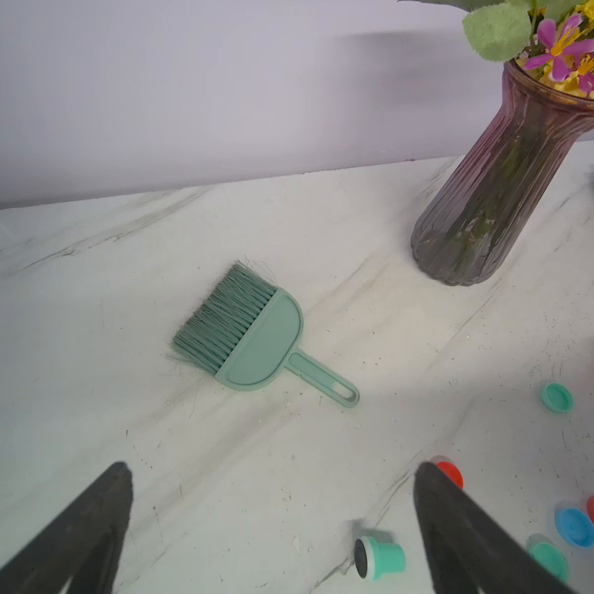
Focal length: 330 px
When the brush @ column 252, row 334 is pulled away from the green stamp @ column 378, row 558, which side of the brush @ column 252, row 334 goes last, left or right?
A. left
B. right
B. right
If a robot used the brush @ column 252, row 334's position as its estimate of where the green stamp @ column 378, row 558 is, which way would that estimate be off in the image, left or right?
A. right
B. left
B. left
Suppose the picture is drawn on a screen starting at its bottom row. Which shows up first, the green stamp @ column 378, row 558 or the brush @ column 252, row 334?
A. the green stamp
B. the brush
A. the green stamp
